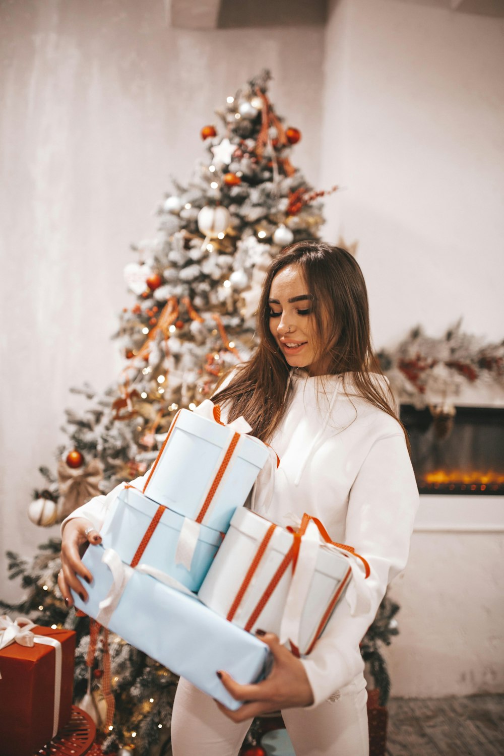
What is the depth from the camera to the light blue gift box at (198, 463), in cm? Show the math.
Opposite edges: (159, 450), (249, 493)
Physical size parallel to the image plane ≈ 19.2 cm
Apparent size = √((249 − 159)² + (493 − 450)²) = 100 px
Focal length ≈ 510 px
Depth = focal length × physical size / apparent size = 510 × 19.2 / 100 = 97.9 cm
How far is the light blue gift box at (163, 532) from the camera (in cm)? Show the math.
Opposite edges: (107, 514), (210, 566)
Physical size parallel to the image plane ≈ 22.4 cm
Apparent size = √((210 − 107)² + (566 − 514)²) = 115 px
Depth = focal length × physical size / apparent size = 510 × 22.4 / 115 = 99.3 cm
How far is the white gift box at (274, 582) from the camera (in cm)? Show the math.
Opposite edges: (218, 549), (338, 603)
Physical size parallel to the image plane ≈ 23.4 cm
Apparent size = √((338 − 218)² + (603 − 549)²) = 132 px
Depth = focal length × physical size / apparent size = 510 × 23.4 / 132 = 90.4 cm
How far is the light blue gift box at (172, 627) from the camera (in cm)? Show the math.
Opposite edges: (82, 559), (264, 677)
Physical size parallel to the image plane ≈ 39.0 cm
Apparent size = √((264 − 82)² + (677 − 559)²) = 217 px
Depth = focal length × physical size / apparent size = 510 × 39.0 / 217 = 91.7 cm
